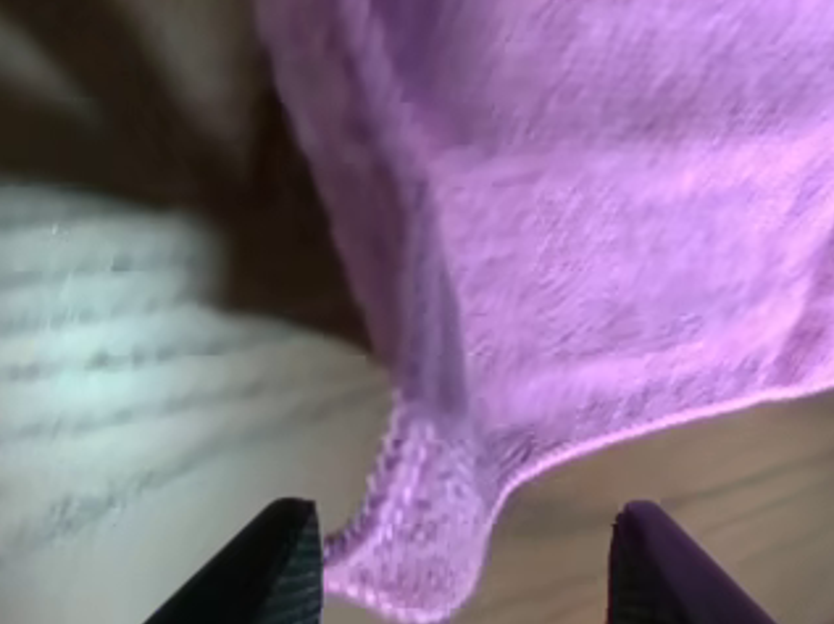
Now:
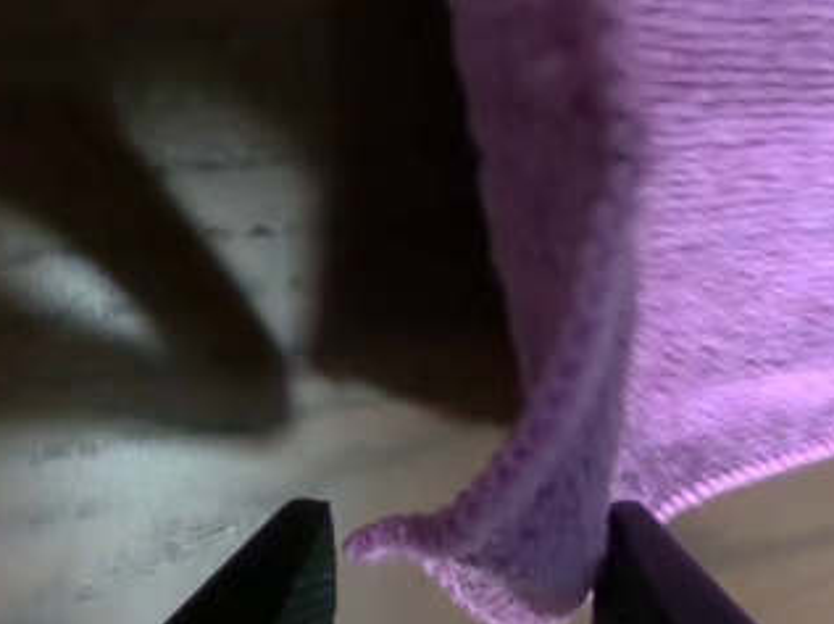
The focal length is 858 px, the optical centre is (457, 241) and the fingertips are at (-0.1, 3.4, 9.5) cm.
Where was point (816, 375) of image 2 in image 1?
[627, 362]
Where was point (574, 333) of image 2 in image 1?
[410, 345]
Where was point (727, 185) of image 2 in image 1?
[515, 211]
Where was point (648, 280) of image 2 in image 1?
[458, 291]
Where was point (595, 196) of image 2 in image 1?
[403, 240]
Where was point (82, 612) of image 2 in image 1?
out of view
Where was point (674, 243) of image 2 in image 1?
[476, 260]
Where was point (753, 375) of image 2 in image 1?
[567, 364]
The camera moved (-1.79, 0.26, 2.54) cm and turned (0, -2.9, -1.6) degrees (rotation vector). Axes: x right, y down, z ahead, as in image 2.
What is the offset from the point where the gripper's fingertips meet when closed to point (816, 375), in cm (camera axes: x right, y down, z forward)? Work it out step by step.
In image 1: (627, 362)
Lens distortion: small
With the camera's turn undone = (627, 362) rotated by (0, 2.9, 1.6) degrees = (669, 369)
Shift in x = 669 − 816 = -147 px
Pixels from centre = 669 − 457 = 212 px
Depth = (focal length × move right − pixels from centre × move ahead) / shift = (858 × (-1.79) − 212 × 2.54) / (-147) = (-1535.82 − 538.48) / (-147) = -2074.3 / (-147) = 14.1 cm
Right of the camera = (x − centre x) × depth / focal length = (816 − 457) × 14.1 / 858 = 5.9 cm
Down from the camera = (y − centre y) × depth / focal length = (375 − 241) × 14.1 / 858 = 2.2 cm
Offset = (right, down, depth) − fingertips = (5.9, 2.2, 14.1) − (-0.1, 3.4, 9.5) = (6.0, -1.2, 4.6) cm
If I closed now, would that point be between the fingertips? no
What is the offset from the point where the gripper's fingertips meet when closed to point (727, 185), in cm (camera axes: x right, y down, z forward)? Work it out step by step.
In image 1: (515, 211)
Lens distortion: small
With the camera's turn undone = (515, 211) rotated by (0, 2.9, 1.6) degrees = (560, 213)
Shift in x = 560 − 727 = -167 px
Pixels from centre = 560 − 457 = 103 px
Depth = (focal length × move right − pixels from centre × move ahead) / shift = (858 × (-1.79) − 103 × 2.54) / (-167) = (-1535.82 − 261.62) / (-167) = -1797.44 / (-167) = 10.8 cm
Right of the camera = (x − centre x) × depth / focal length = (727 − 457) × 10.8 / 858 = 3.4 cm
Down from the camera = (y − centre y) × depth / focal length = (185 − 241) × 10.8 / 858 = -0.7 cm
Offset = (right, down, depth) − fingertips = (3.4, -0.7, 10.8) − (-0.1, 3.4, 9.5) = (3.5, -4.1, 1.3) cm
If I closed now, would that point be between the fingertips? no
